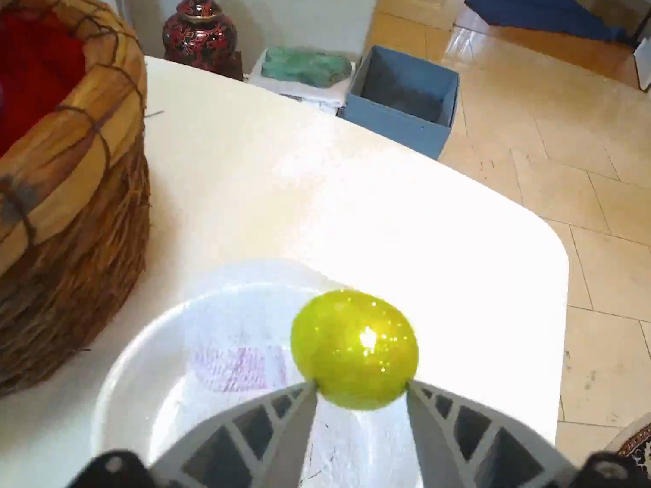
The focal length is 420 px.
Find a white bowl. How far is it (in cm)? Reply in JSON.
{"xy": [129, 371], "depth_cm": 17.1}
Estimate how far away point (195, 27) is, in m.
1.089
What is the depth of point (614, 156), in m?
2.038
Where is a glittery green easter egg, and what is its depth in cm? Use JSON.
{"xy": [354, 349], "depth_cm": 11.1}
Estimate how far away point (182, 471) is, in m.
0.076
